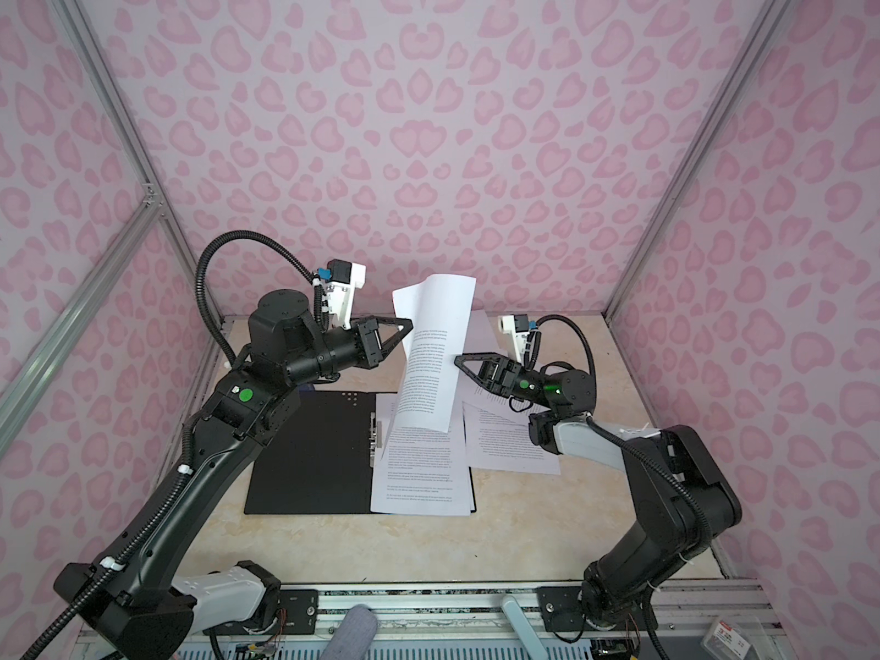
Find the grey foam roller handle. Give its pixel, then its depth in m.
(355, 635), 0.698 m
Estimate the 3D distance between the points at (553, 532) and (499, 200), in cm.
75.2
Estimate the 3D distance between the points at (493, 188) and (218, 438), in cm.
83.8
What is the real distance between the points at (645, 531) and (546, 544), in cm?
35.8
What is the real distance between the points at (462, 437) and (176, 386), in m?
0.745
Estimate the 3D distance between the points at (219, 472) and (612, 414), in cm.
93.7
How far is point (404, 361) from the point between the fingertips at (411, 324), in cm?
5.5
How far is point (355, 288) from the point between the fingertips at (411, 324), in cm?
10.5
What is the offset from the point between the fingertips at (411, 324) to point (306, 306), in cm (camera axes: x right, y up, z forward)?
-12.4, 1.1, -14.1
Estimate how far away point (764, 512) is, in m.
0.767
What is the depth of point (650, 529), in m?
0.500
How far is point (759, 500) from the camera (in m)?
0.776
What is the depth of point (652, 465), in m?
0.490
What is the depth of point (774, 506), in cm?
74.7
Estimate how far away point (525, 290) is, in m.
1.207
